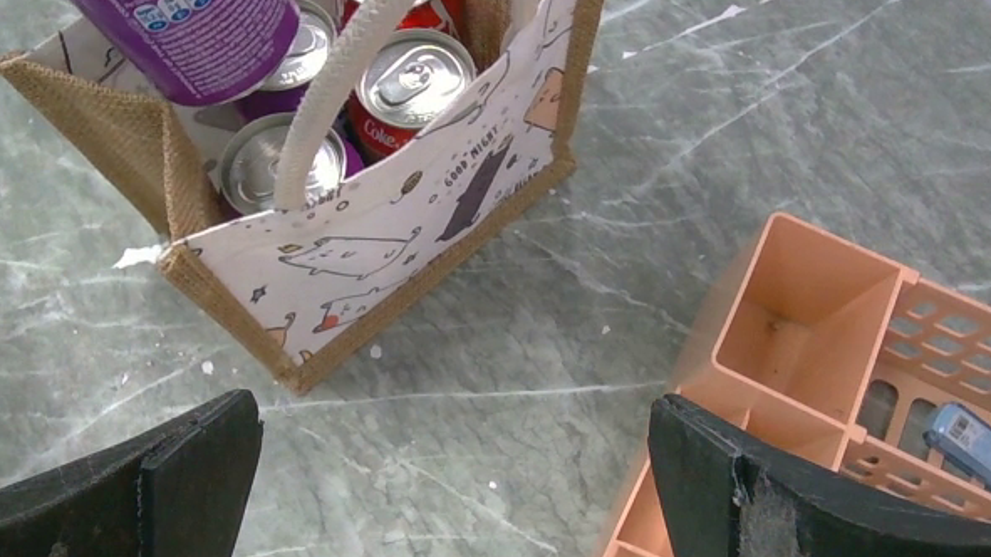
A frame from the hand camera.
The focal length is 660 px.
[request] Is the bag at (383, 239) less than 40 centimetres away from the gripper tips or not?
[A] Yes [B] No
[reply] A
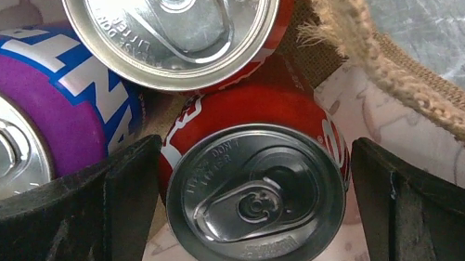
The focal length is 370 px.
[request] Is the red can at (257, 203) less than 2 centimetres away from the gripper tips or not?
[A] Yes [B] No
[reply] B
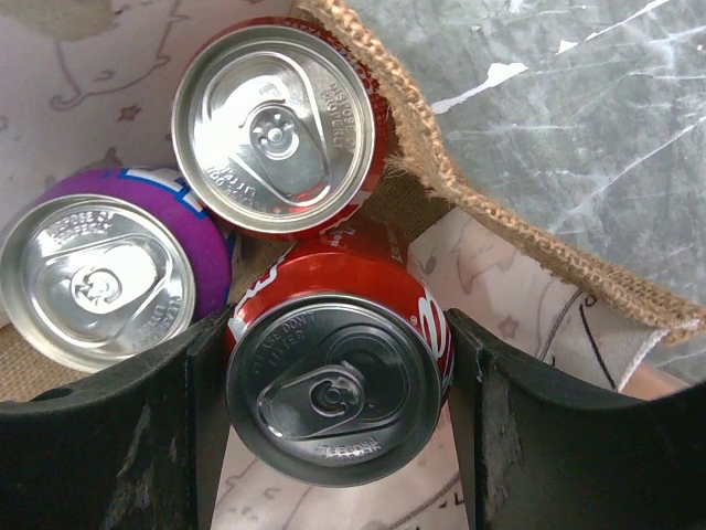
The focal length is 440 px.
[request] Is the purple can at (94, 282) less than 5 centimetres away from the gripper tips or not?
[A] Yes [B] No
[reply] B
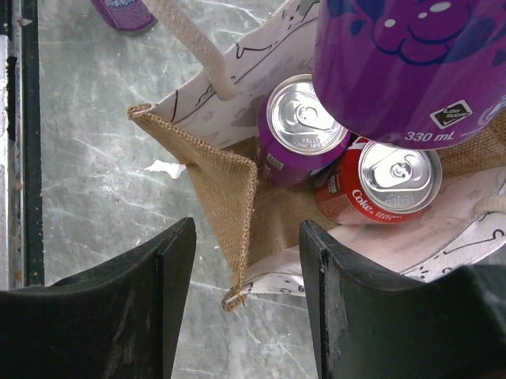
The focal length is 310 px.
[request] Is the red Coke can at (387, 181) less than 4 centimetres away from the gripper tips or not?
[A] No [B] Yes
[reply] A
